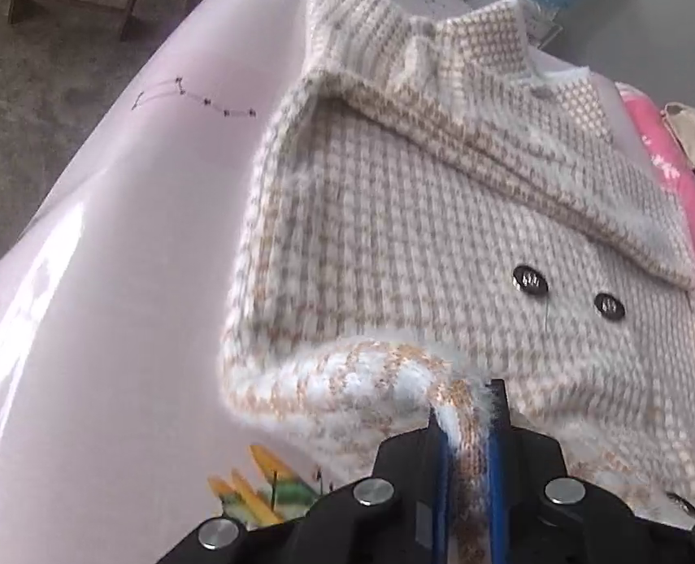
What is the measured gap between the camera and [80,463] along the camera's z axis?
162mm

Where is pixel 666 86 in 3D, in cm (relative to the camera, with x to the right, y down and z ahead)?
(150.0, -97.4, 192.8)

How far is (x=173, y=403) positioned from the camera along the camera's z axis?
0.190m

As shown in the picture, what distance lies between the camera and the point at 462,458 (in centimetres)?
10.4

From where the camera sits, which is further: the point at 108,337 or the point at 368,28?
the point at 368,28

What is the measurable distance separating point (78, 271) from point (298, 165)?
0.433 feet

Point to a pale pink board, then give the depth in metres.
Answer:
(59, 275), 0.193 metres

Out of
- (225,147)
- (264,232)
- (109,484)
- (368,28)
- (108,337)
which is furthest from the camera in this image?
(368,28)

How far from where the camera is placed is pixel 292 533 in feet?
0.243

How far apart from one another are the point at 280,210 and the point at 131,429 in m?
0.123

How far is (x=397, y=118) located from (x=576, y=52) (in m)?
2.030

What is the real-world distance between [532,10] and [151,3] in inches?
50.55

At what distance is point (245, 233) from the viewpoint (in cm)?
23.3

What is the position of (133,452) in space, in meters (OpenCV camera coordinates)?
(-0.086, 0.064, 0.173)

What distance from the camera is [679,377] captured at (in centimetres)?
35.5

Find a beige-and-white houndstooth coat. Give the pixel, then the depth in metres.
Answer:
(401, 227), 0.284 metres

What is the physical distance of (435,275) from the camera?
27.3cm

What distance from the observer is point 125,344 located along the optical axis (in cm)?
19.2

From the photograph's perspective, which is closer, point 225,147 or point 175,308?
point 175,308
